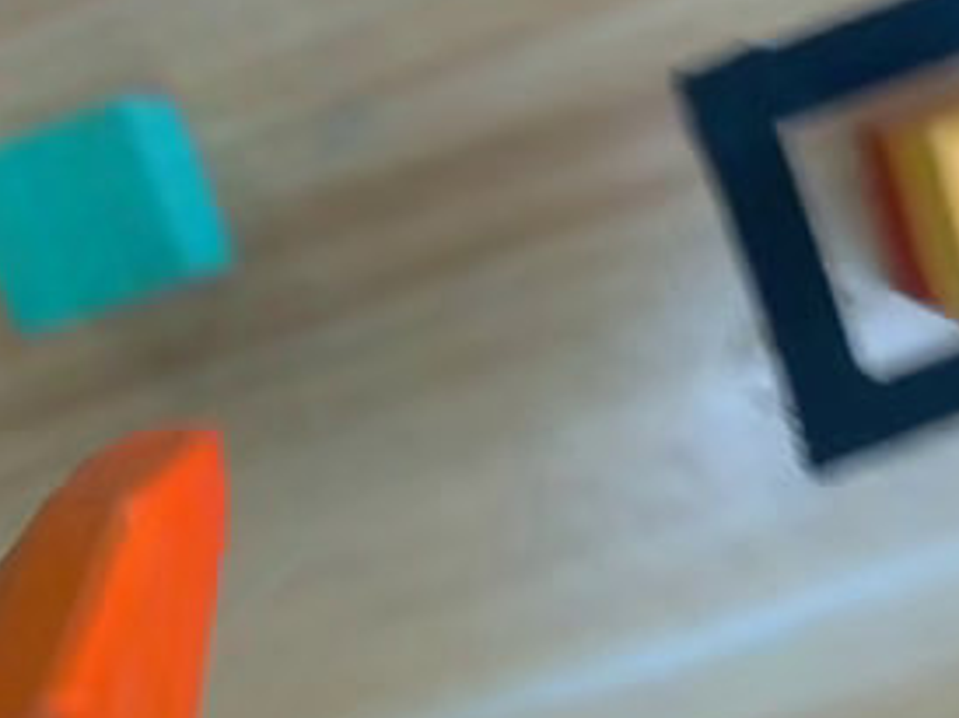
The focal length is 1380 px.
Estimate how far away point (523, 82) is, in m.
0.32
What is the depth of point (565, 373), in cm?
33.3
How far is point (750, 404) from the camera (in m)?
0.33
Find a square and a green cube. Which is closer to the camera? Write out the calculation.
Square: at (764, 201), depth: about 32.5 cm
Green cube: at (89, 215), depth: about 28.7 cm
Comparison: 28.7 < 32.5
Closer: green cube
